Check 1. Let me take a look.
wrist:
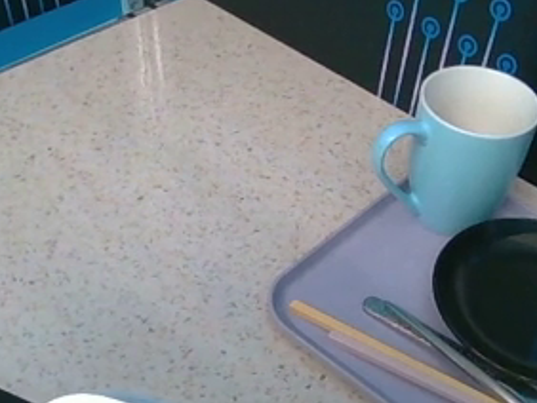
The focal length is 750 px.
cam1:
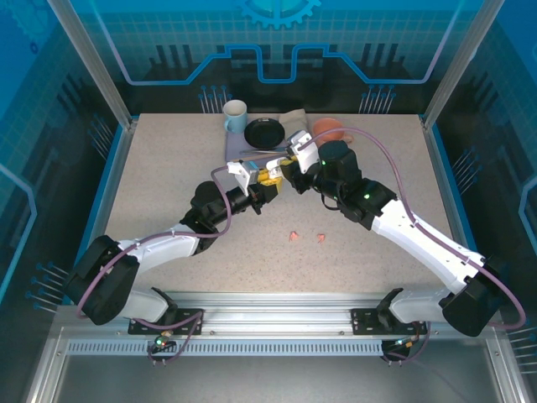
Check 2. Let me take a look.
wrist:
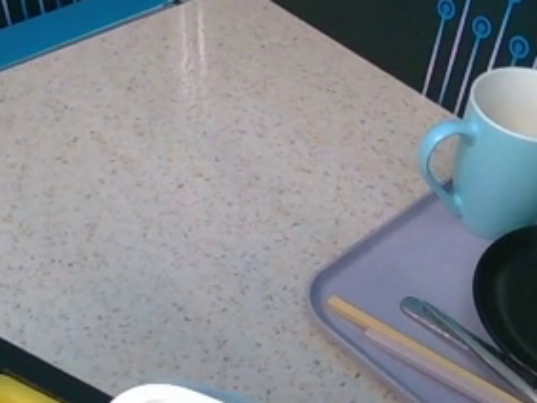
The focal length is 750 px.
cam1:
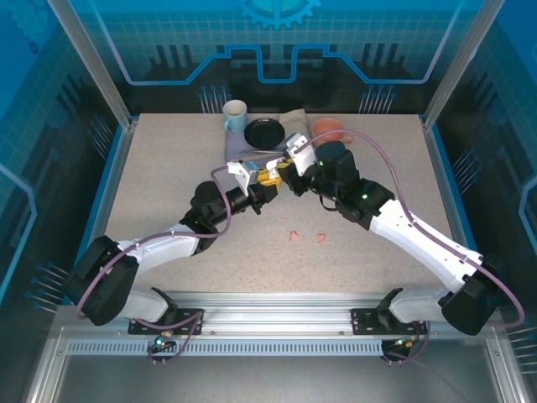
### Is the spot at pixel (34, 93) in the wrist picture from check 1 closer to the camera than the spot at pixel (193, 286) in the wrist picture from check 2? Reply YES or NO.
NO

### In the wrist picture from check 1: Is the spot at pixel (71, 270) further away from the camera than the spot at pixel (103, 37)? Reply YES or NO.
NO

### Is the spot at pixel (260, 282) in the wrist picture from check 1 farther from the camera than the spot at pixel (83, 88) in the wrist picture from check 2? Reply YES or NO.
NO

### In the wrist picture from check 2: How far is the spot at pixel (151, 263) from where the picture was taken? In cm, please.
about 52.3 centimeters

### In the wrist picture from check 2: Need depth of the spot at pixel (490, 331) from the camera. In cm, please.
about 46.7 centimeters

